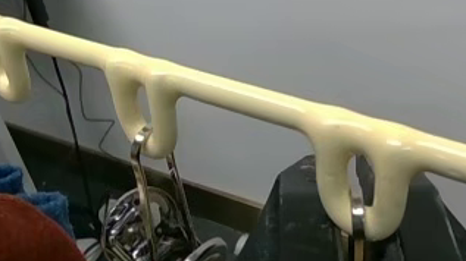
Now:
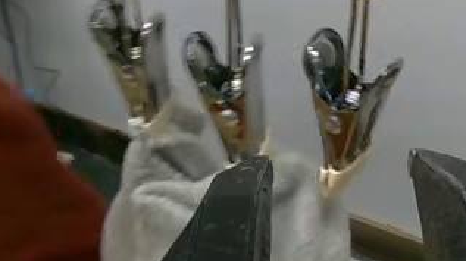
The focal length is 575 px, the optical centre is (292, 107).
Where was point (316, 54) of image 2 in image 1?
moved
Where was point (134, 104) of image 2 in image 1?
moved
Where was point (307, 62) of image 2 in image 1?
moved
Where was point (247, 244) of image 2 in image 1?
on the gripper
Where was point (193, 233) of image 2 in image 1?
on the gripper
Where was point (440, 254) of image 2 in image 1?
on the gripper
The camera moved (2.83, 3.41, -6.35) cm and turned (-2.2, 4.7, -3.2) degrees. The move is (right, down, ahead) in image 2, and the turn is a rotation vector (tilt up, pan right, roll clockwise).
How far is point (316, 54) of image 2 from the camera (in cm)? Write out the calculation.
In image 1: it moved, so can't triangulate
Estimated depth: about 17.2 cm
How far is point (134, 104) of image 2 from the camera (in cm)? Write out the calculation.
In image 1: it moved, so can't triangulate
Estimated depth: about 20.9 cm
